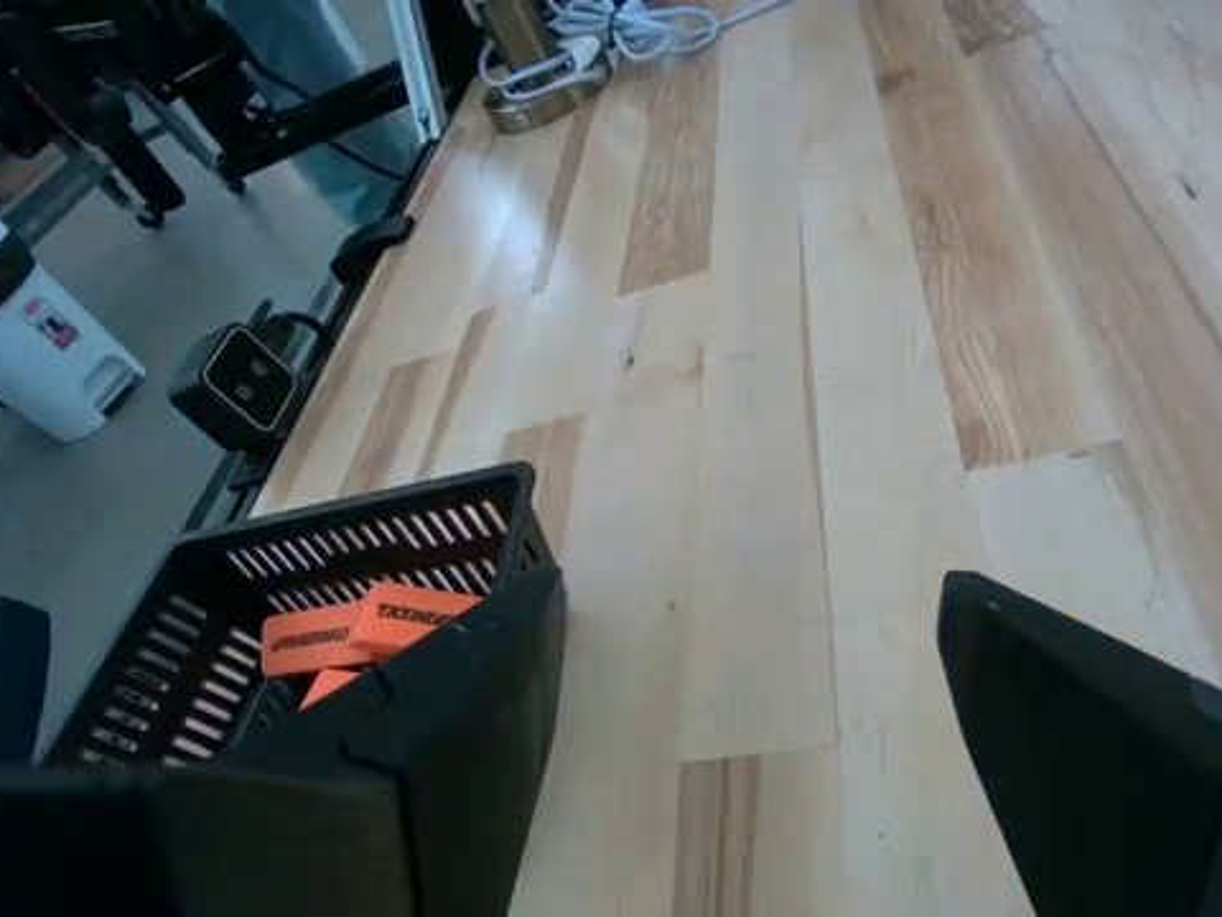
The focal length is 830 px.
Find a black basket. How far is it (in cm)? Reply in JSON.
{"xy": [446, 533], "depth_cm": 26.4}
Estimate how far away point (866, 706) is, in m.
0.212
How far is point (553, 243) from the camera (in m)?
0.446
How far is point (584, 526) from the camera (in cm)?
29.5
